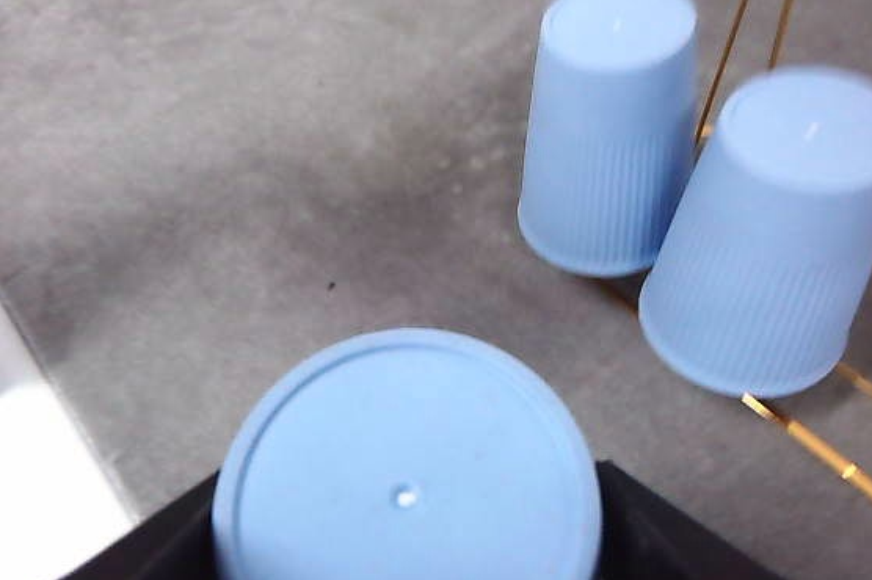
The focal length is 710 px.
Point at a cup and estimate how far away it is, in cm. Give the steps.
Location: (614, 83)
Edges: (530, 115), (692, 133)
Size in pixels = √((692 - 530)² + (133 - 115)²) = 163 px
Physical size ≈ 6.5 cm
Distance from the camera = focal length × physical size / size in pixels = 710 × 6.5 / 163 = 28.3 cm
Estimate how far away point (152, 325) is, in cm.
41.1
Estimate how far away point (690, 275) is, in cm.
26.5
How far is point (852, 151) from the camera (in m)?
0.22
